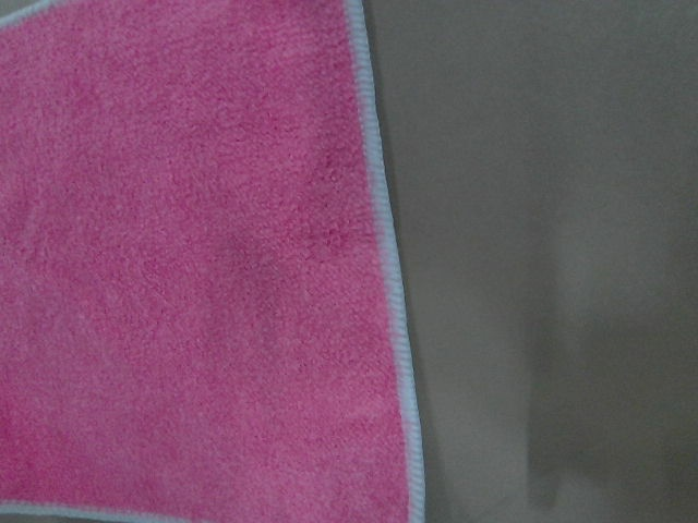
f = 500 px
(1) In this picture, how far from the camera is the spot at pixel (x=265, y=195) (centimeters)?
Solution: 19.0cm
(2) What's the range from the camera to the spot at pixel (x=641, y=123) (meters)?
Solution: 0.144m
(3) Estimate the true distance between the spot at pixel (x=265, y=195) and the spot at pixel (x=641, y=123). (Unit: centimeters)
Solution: 12.5cm
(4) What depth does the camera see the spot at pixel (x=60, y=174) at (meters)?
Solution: 0.229m
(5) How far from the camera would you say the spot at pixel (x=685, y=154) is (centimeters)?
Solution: 14.1cm
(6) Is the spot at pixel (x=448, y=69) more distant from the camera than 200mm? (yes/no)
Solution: No
